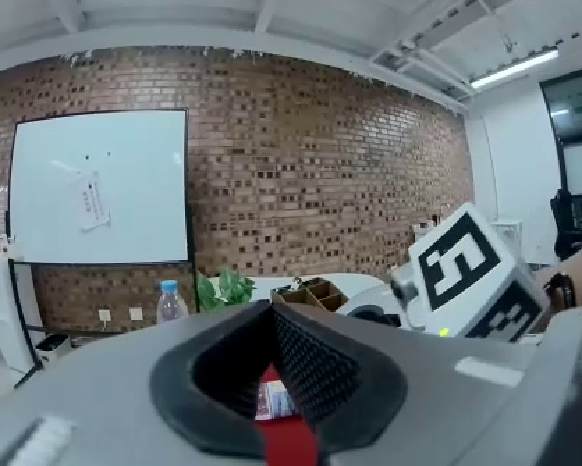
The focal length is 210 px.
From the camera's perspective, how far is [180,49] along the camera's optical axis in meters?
1.172

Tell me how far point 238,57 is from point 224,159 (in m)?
0.941

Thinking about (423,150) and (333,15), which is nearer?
(333,15)

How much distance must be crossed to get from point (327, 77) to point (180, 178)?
67.02 inches

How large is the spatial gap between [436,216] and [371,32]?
2217 mm

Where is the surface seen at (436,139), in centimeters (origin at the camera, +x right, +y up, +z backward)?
(200.4, 118.8, -240.6)

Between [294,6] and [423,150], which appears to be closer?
[294,6]

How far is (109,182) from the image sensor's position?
0.895 m

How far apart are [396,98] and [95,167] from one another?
9.653ft

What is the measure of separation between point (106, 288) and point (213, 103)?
1613 mm

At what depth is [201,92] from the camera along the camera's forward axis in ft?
4.254

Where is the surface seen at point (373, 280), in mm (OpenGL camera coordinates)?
(666, -389, -1668)

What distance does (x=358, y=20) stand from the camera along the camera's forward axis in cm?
144.2

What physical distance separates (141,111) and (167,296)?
1163mm

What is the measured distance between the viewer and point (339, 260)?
1.881 metres

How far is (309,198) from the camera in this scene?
1717 millimetres

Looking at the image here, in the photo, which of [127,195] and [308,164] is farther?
[308,164]

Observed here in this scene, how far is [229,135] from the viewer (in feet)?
4.659

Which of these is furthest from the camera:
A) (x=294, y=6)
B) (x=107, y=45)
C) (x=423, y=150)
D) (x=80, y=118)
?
(x=423, y=150)

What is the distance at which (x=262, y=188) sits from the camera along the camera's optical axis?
1.558m

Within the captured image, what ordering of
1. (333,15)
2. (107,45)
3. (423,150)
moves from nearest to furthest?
(107,45) < (333,15) < (423,150)

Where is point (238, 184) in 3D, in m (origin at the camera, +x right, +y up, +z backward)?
(-0.384, 0.357, -1.485)

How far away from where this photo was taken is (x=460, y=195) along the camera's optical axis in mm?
2714
